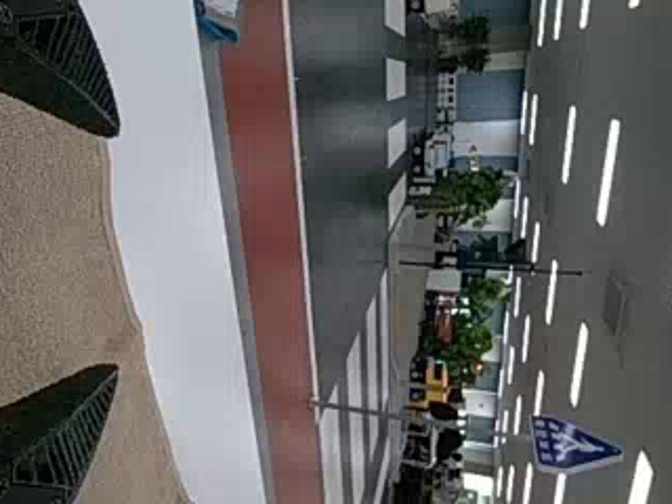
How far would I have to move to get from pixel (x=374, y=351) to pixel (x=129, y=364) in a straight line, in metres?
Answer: 5.90
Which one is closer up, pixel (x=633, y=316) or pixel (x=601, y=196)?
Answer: pixel (x=633, y=316)
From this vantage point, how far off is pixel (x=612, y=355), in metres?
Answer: 5.35
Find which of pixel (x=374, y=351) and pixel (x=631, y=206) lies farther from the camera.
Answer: pixel (x=374, y=351)
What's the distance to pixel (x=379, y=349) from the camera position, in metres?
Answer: 6.39
